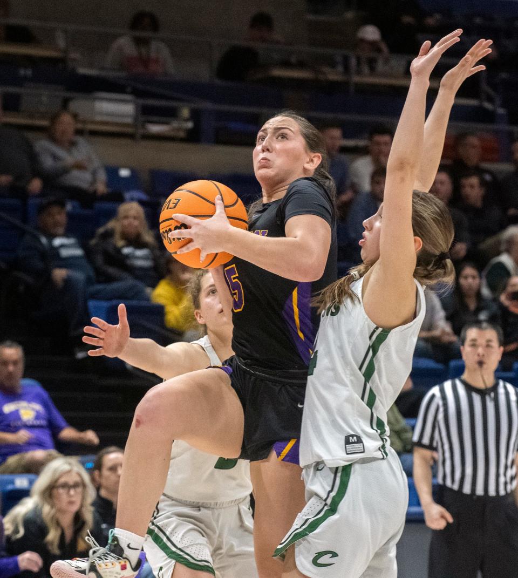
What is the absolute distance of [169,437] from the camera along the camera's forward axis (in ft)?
20.5

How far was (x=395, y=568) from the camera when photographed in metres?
6.31

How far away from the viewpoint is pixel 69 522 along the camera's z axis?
11500 mm

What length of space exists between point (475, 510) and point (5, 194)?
312 inches

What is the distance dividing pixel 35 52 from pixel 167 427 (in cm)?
1661

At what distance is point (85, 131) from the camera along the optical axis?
20.7 meters

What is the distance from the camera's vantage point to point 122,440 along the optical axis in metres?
15.4

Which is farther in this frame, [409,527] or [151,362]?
[409,527]

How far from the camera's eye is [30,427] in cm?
1384

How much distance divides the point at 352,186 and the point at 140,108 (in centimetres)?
281

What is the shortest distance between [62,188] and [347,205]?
112 inches

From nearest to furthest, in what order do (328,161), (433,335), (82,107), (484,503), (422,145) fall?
1. (422,145)
2. (328,161)
3. (484,503)
4. (433,335)
5. (82,107)

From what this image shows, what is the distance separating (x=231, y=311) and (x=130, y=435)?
3.63 ft

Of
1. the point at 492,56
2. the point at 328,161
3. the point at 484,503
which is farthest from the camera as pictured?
the point at 492,56

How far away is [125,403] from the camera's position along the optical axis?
16.4 metres

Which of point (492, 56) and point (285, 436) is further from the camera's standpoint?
point (492, 56)

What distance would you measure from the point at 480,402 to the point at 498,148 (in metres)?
12.3

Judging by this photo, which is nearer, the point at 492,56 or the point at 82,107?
the point at 82,107

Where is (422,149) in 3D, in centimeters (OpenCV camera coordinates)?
(54, -47, 645)

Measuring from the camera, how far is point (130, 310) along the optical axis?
1565 cm

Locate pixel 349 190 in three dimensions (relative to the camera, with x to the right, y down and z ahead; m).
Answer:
(0.91, -0.99, 19.41)

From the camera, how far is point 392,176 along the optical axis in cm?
581

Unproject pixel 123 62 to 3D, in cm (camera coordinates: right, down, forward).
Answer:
(-163, -272, 2327)
